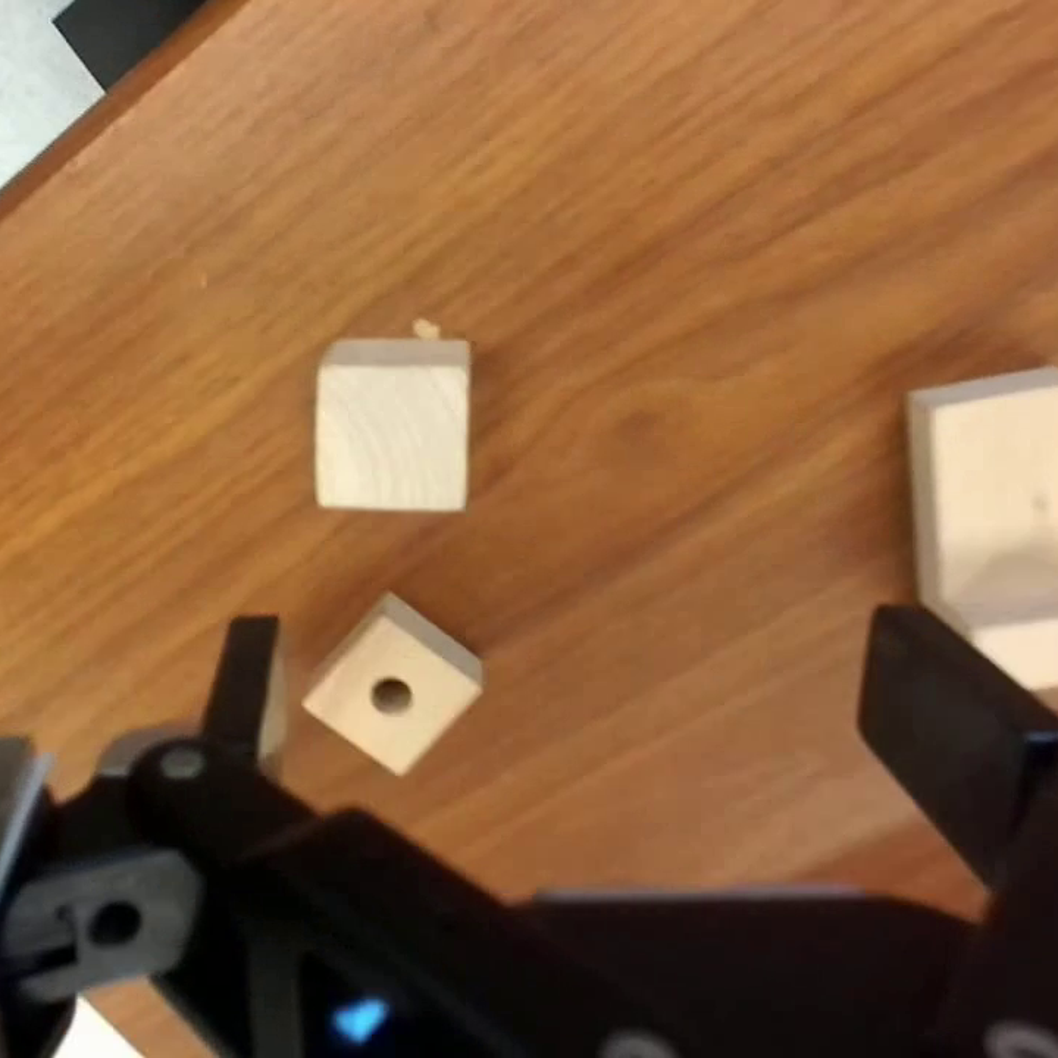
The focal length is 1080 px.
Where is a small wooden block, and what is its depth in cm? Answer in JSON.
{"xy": [398, 681], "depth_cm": 24.5}
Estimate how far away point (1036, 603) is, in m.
0.212
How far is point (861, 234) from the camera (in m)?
0.210
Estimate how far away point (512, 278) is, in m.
0.218
